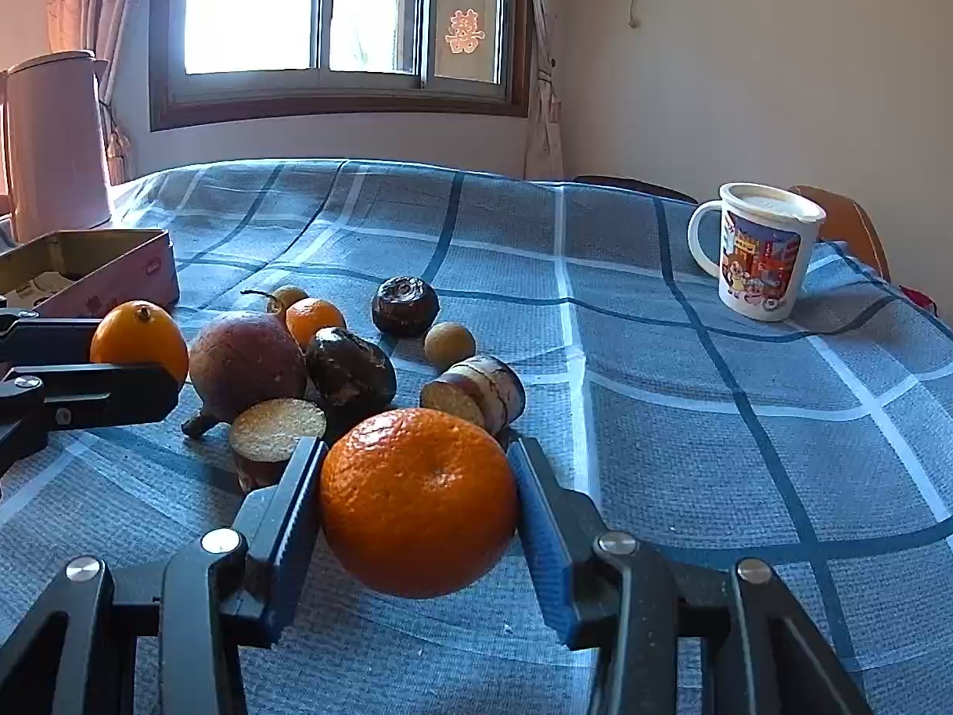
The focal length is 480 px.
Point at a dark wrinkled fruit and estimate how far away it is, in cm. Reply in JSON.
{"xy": [407, 306], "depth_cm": 27.4}
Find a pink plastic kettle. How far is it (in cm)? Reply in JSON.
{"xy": [46, 98], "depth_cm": 37.0}
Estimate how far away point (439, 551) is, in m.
0.089
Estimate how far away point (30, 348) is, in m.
0.128
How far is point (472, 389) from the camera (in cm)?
18.3
